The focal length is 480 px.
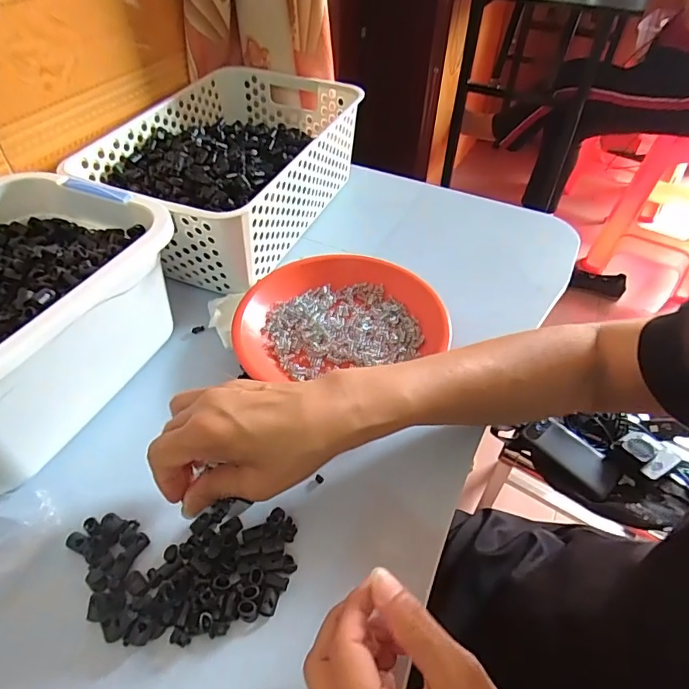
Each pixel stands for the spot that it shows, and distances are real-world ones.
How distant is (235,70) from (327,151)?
197mm

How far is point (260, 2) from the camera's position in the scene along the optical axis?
58.4cm

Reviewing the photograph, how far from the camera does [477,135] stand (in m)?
1.77

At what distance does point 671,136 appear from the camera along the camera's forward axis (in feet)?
4.15

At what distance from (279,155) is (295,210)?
0.224 feet

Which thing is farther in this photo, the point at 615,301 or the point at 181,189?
the point at 615,301

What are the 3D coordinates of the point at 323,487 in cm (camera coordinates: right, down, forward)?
(-1.5, 10.7, 36.0)

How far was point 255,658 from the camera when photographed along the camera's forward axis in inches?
11.10

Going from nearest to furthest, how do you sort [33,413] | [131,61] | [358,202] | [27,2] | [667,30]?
[33,413] → [27,2] → [131,61] → [358,202] → [667,30]

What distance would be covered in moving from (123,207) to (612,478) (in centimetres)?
76.4

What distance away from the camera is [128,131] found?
1.698ft

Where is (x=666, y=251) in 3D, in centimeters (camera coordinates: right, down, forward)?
(94.2, -27.3, 141.0)

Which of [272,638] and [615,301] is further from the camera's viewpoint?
[615,301]

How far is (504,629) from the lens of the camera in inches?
14.49

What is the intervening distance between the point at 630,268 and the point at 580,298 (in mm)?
179

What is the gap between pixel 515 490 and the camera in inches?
38.41

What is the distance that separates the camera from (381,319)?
1.554ft

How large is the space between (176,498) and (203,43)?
1.731ft

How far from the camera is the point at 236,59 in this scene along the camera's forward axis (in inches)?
24.53

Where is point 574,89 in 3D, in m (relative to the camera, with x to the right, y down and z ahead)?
(0.625, -0.692, 1.307)

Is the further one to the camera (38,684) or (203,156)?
(203,156)

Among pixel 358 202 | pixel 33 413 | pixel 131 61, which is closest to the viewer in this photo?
pixel 33 413

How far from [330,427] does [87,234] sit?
30.2cm
